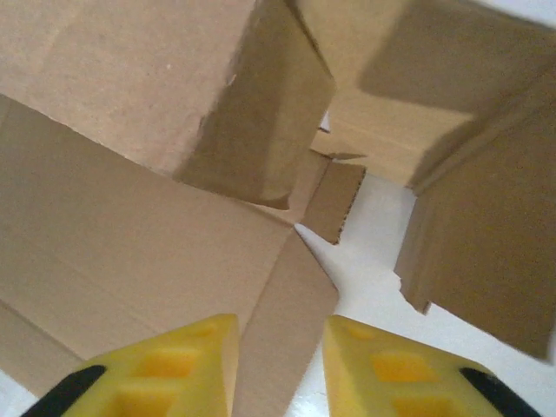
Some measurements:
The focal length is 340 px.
**camera-to-point at (x=53, y=205) minus camera-to-point at (x=493, y=343), in centimetres? Tell me briefly.**
Looks like 9.1 centimeters.

**camera-to-point at (x=98, y=274) minus camera-to-point at (x=120, y=404), in centimetres? Tell me briefly.**
Looks like 20.5 centimeters.

**camera-to-point at (x=49, y=267) minus camera-to-point at (x=420, y=404), in centimetres? Tell me briefly.**
Looks like 21.8 centimeters.

**From this vantage point, how far off is the point at (x=469, y=347), in centimetres? Answer in a sentence.**
The point at (x=469, y=347) sits about 19.2 centimeters away.

**What is the Euclidean distance between the point at (x=98, y=274) and the point at (x=469, y=347), in centimetres? Answer in a sentence.**
The distance is about 25.9 centimeters.

